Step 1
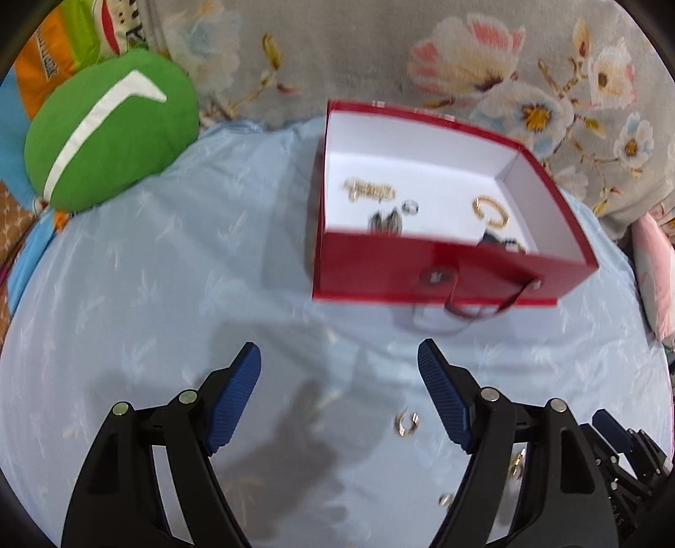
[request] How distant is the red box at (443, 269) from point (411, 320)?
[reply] roughly 6.2 cm
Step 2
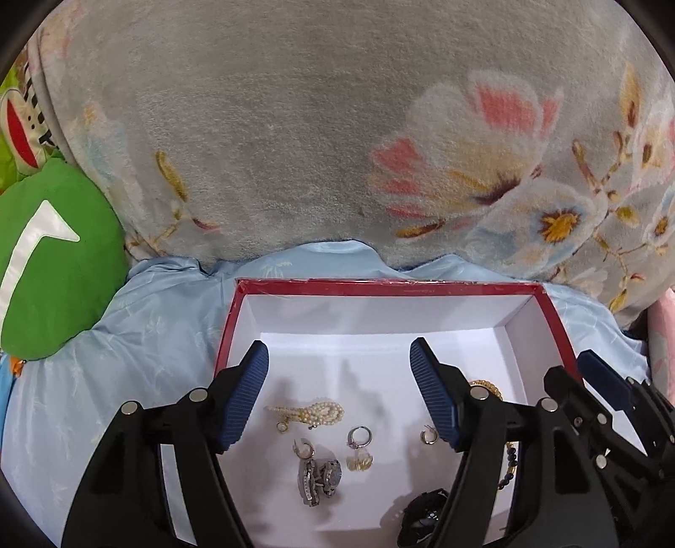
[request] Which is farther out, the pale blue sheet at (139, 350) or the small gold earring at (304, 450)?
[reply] the pale blue sheet
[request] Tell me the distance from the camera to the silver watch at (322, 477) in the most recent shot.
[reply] roughly 17.3 cm
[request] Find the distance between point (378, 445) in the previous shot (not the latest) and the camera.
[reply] roughly 16.2 cm
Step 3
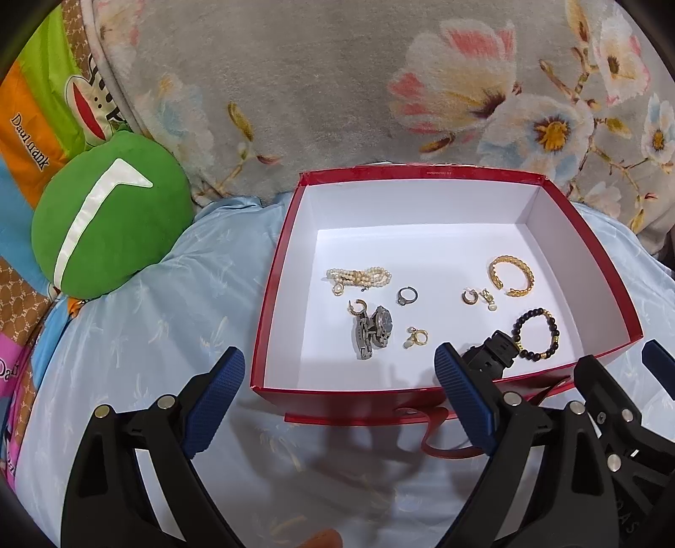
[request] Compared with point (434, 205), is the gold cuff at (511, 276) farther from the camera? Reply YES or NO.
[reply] NO
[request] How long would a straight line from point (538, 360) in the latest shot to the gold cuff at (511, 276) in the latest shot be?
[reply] roughly 11.0 cm
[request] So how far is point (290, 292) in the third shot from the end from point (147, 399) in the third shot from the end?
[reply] roughly 16.5 cm
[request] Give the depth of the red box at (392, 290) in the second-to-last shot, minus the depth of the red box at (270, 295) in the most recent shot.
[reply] 5.0 cm
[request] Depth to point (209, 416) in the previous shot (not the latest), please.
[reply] roughly 6.8 cm
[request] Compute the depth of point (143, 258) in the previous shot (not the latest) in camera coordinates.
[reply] roughly 34.8 cm
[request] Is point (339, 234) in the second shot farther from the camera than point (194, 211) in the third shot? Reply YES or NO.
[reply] NO
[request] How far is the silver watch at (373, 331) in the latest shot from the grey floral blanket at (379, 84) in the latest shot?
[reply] roughly 29.7 cm
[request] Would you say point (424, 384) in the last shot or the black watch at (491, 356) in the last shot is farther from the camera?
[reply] point (424, 384) in the last shot
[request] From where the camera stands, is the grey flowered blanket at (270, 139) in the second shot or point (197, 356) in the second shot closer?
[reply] the grey flowered blanket at (270, 139) in the second shot
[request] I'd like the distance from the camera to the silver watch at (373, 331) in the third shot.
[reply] roughly 23.3 cm
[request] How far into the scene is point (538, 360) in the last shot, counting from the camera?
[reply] roughly 19.2 cm
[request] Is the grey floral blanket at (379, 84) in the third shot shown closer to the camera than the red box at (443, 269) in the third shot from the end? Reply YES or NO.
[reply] NO
